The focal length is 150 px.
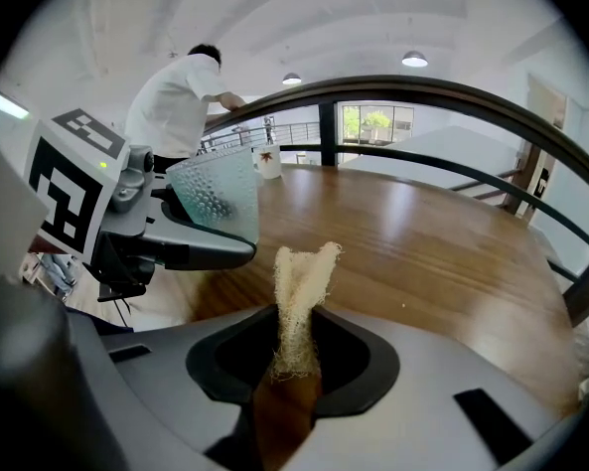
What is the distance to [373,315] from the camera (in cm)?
11.8

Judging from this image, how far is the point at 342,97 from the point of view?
1.169ft

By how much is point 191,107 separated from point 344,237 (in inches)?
35.29

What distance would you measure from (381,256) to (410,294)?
0.056 metres

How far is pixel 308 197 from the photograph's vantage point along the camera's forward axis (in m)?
0.310

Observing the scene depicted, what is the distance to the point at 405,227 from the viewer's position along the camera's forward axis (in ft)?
0.658

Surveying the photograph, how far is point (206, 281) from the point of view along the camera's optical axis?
0.562 ft

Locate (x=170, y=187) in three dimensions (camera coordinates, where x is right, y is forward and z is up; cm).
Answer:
(-12.2, 12.0, 4.6)

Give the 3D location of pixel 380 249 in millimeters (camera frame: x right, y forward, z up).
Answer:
(110, 176, -19)

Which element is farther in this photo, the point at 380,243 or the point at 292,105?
the point at 292,105

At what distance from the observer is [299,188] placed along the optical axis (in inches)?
13.84

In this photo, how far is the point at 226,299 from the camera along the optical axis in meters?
0.151

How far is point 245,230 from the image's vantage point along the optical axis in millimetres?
131

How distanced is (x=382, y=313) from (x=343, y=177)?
0.350 meters

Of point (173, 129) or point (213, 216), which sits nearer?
point (213, 216)

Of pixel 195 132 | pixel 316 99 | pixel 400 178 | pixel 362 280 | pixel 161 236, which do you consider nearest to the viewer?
pixel 161 236

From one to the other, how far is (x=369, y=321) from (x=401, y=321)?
0.071 m

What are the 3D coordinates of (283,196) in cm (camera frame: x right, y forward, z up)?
(-2.5, 32.7, 8.7)

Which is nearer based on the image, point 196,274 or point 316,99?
point 196,274

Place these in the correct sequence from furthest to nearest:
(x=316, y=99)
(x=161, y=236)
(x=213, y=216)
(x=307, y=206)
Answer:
(x=316, y=99) > (x=307, y=206) > (x=213, y=216) > (x=161, y=236)

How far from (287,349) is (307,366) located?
2.1 cm

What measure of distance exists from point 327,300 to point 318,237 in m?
0.093

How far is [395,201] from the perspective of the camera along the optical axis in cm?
25.9
